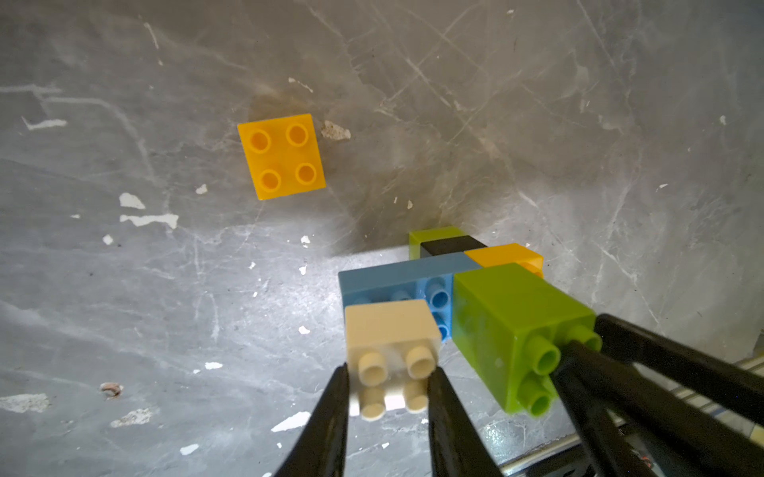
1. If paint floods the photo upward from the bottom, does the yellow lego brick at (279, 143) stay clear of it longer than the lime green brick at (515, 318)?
Yes.
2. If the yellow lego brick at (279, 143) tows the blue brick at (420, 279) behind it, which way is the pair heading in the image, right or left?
Left.
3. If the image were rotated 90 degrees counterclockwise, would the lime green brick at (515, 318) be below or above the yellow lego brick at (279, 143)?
Above.
